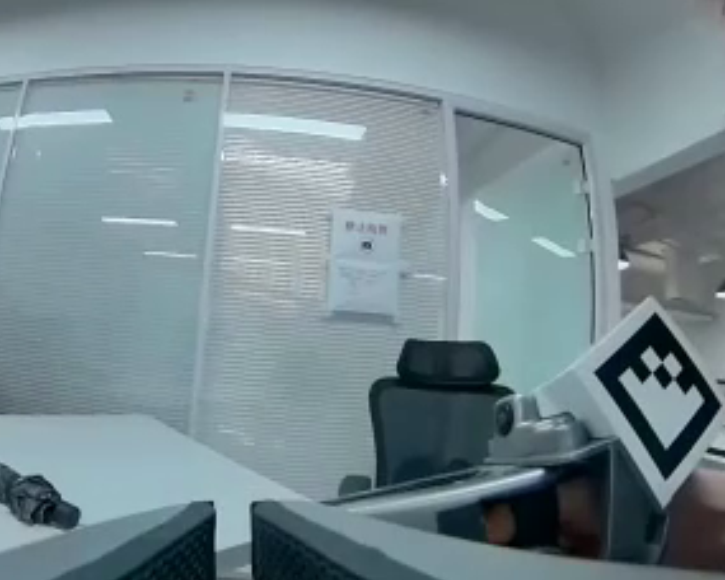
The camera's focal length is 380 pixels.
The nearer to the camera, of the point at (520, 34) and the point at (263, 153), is the point at (263, 153).
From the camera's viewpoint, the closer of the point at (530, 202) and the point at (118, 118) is the point at (118, 118).
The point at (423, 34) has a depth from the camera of 7 feet.
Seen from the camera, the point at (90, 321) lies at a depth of 4 feet.
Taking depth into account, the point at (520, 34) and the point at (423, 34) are 2 feet apart.
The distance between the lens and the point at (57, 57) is 5 feet.
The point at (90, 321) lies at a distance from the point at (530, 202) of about 7 feet.
